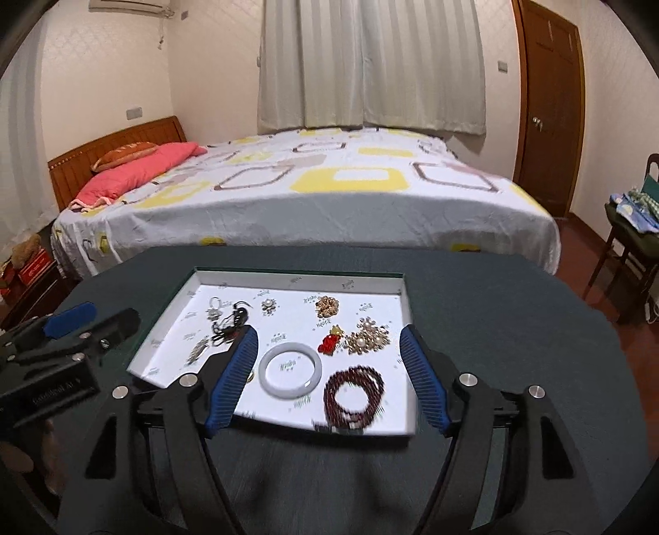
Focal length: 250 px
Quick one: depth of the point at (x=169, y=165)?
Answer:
Somewhere near 1.164 meters.
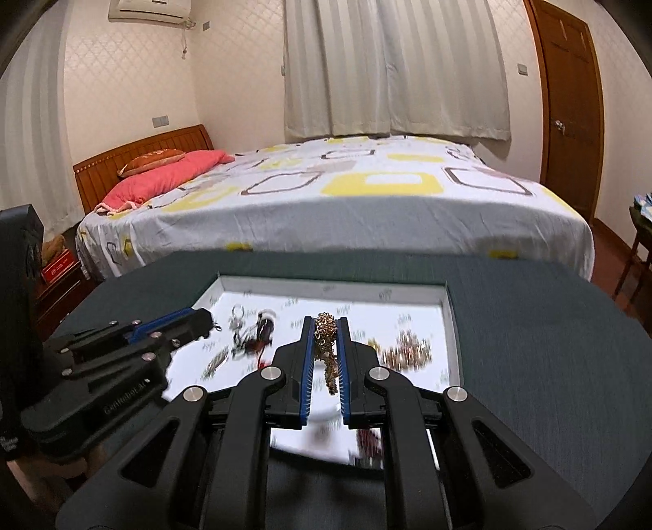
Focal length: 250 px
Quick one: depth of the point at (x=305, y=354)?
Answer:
Somewhere near 0.090 meters.
